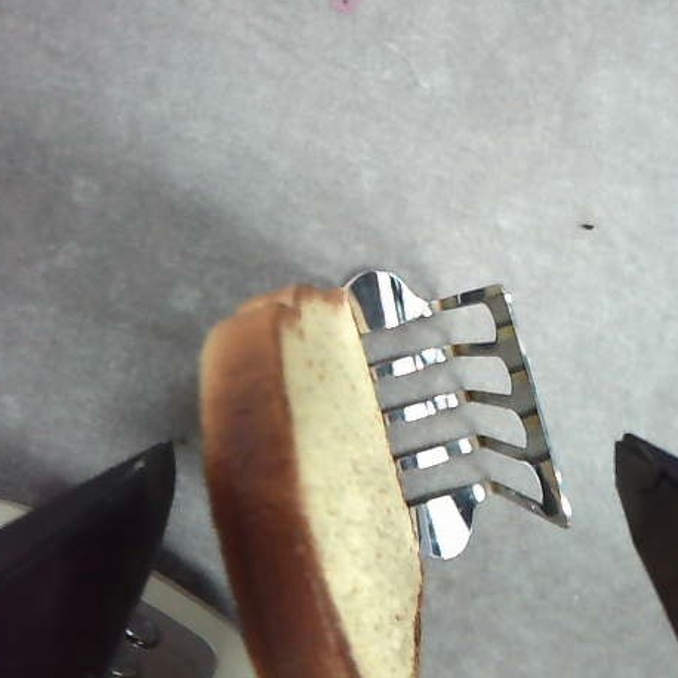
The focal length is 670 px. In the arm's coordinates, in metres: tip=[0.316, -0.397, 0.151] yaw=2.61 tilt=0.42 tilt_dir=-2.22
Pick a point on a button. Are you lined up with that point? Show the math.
Button: at (142, 632)
Spot straight below the gripper: (386, 432)
Error right in the image ≈ -0.078 m
Error up in the image ≈ -0.068 m
Image right, in the arm's axes = (cos(yaw), sin(yaw)) = (cos(2.61), sin(2.61)) = (-0.862, 0.507)
Image up, in the arm's axes = (-sin(yaw), cos(yaw)) = (-0.507, -0.862)
Move = error right × image right + error up × image up = -0.078 × (-0.862, 0.507) + (-0.068) × (-0.507, -0.862) = (0.102, 0.019) m
New position = tip + move = (0.316, -0.397) + (0.102, 0.019) = (0.418, -0.378) m
Length of the move = √(0.102² + 0.019²) = 0.104 m
Lined up (within 0.02 m)? 0.104 ≥ 0.02, so no
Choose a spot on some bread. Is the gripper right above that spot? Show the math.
Bread: at (311, 511)
Spot straight below the gripper: (386, 432)
Error right in the image ≈ -0.016 m
Error up in the image ≈ -0.008 m
Image right, in the arm's axes = (cos(yaw), sin(yaw)) = (cos(2.61), sin(2.61)) = (-0.862, 0.507)
Image up, in the arm's axes = (-sin(yaw), cos(yaw)) = (-0.507, -0.862)
Move = error right × image right + error up × image up = -0.016 × (-0.862, 0.507) + (-0.008) × (-0.507, -0.862) = (0.018, -0.001) m
New position = tip + move = (0.316, -0.397) + (0.018, -0.001) = (0.334, -0.398) m
Length of the move = √(0.018² + (-0.001)²) = 0.018 m
Lined up (within 0.02 m)? 0.018 < 0.02, so yes
